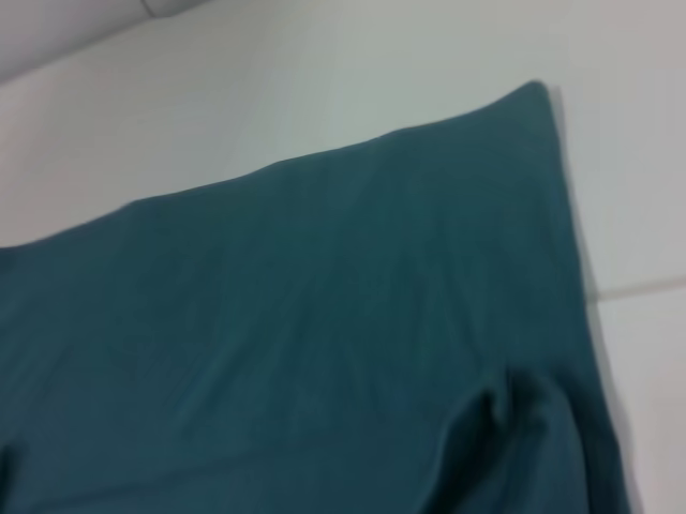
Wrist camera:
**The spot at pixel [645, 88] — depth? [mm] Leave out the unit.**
400

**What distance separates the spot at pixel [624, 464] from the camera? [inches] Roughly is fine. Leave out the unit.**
10

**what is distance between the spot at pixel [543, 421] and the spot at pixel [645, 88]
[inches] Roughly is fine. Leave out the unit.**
9

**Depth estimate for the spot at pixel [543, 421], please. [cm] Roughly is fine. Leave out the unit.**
28

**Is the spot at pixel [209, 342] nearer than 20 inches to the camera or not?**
Yes.

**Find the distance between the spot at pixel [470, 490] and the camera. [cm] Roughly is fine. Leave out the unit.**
28

